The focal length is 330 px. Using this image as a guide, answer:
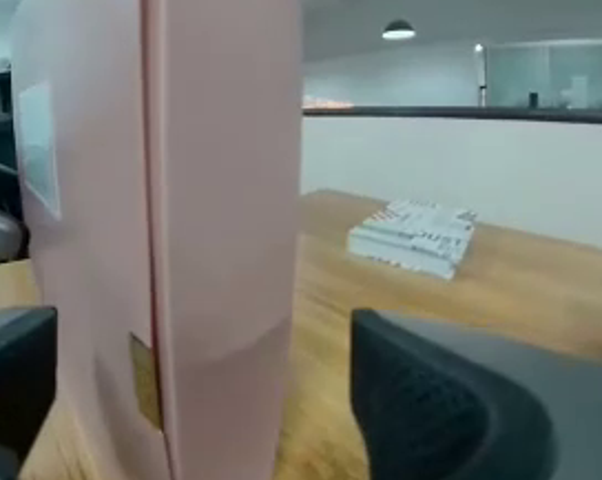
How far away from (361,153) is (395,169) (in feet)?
0.323

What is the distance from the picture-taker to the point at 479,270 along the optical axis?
530 millimetres

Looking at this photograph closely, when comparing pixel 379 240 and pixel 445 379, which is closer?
pixel 445 379

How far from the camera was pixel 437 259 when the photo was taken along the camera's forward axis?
1.688 ft

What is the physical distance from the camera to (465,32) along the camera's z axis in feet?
15.389

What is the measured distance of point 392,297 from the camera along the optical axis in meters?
0.459

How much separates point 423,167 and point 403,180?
0.199ft

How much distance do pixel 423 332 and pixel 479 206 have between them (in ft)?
2.457

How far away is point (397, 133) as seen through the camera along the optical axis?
0.792 meters

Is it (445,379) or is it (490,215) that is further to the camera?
(490,215)

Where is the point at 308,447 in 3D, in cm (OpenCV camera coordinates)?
(1.2, 15.7, 25.2)

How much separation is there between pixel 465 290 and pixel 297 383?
284mm

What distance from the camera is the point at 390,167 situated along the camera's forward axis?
2.729 feet

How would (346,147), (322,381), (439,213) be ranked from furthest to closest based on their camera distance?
(346,147) > (439,213) > (322,381)

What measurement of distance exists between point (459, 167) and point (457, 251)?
287 mm

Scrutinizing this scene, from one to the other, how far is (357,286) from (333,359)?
151mm

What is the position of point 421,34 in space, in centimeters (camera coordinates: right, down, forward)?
(224.4, -329.9, 506.8)

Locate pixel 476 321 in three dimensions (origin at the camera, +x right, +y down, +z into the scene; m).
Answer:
(0.209, 0.102, 0.410)

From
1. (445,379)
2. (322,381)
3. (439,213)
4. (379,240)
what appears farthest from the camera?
(439,213)

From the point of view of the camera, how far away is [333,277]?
0.500 meters

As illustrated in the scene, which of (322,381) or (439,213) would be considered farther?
(439,213)

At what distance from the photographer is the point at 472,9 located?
4476mm

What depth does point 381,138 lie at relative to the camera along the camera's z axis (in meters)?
0.821
